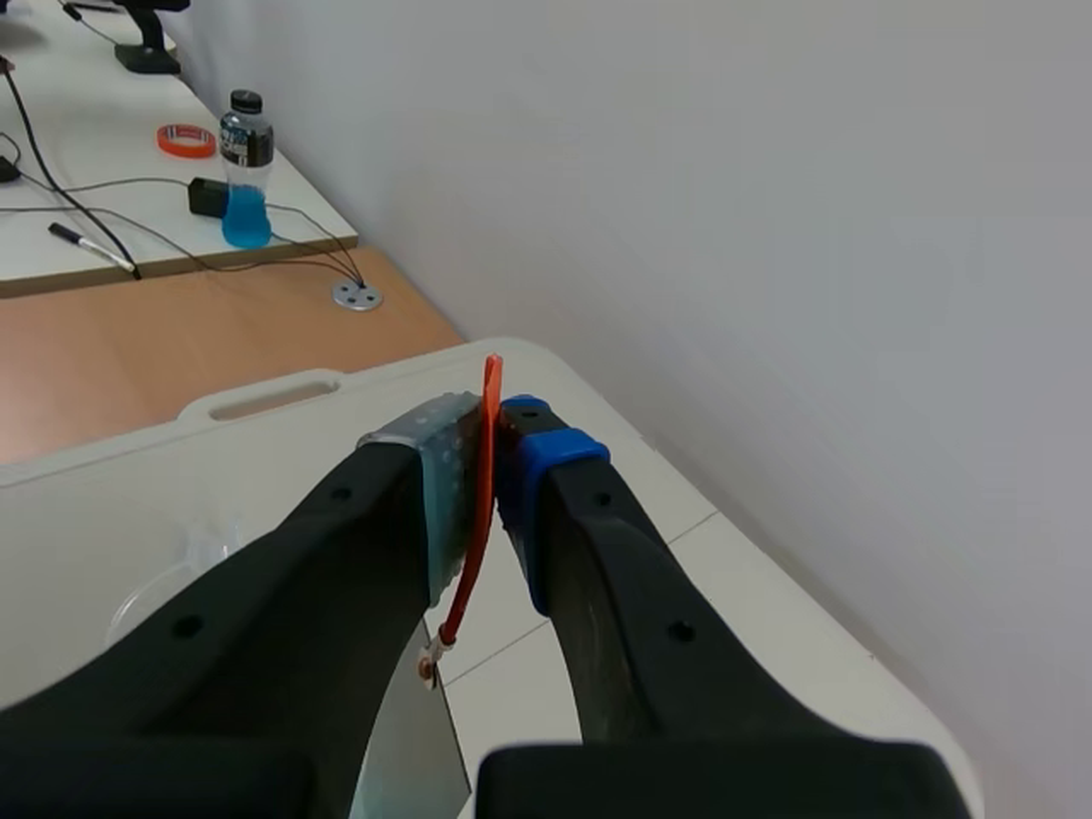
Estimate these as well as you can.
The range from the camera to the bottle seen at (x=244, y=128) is 886 mm.
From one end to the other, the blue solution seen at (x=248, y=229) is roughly 89 mm.
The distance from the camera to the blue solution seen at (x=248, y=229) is 996 mm.
